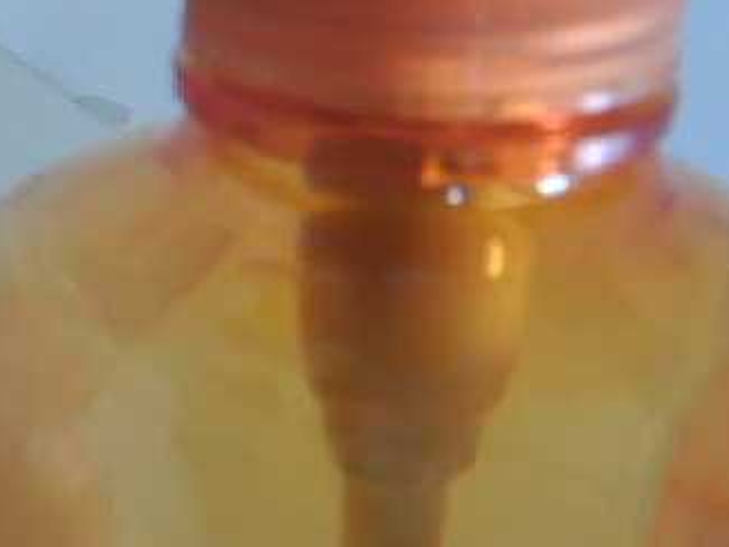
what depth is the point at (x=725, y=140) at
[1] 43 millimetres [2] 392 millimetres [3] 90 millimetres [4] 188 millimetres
[2]

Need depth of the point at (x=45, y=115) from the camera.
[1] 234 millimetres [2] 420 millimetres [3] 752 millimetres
[2]

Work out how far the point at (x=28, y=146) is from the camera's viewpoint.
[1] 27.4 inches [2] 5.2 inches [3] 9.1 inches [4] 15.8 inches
[4]

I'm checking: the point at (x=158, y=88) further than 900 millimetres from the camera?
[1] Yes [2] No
[2]

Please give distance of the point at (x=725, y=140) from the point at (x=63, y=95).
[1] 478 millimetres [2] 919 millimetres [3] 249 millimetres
[3]

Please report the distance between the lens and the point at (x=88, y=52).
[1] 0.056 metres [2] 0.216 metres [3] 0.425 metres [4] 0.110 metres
[3]

